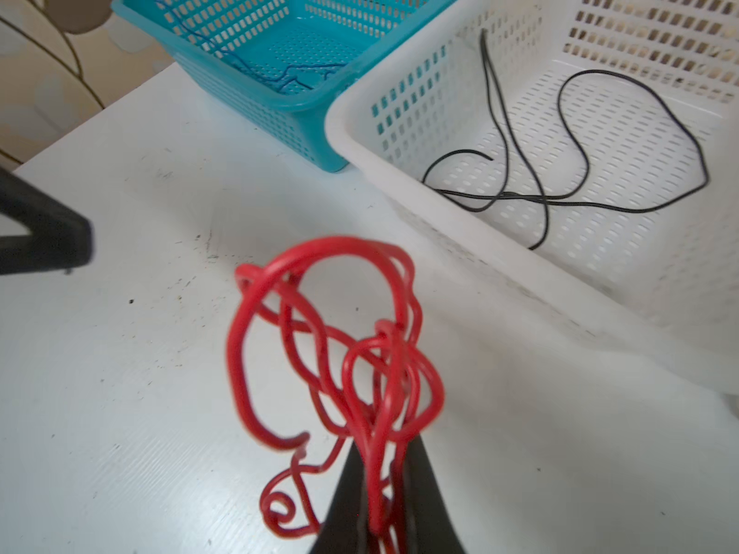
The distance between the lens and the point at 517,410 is 8.2 in.
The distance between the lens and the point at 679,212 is 9.5 in.
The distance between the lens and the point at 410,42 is 9.1 in.
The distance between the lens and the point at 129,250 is 13.0 in.
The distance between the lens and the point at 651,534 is 6.7 in.
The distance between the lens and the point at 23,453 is 10.0 in.
